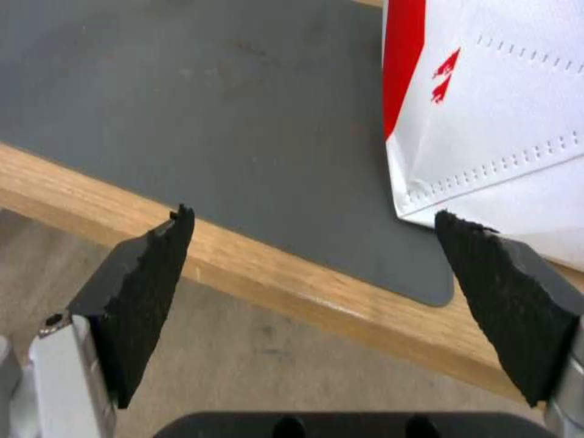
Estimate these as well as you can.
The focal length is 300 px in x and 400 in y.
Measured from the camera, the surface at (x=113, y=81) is 30.4cm away.
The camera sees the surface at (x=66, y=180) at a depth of 22.8cm.
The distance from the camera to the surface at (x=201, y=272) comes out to 20.2cm.
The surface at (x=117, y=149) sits 25.1cm from the camera.
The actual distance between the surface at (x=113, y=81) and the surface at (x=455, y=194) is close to 32.7cm.
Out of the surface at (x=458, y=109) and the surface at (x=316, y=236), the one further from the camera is the surface at (x=316, y=236).
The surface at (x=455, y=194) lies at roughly 19.6cm from the camera.
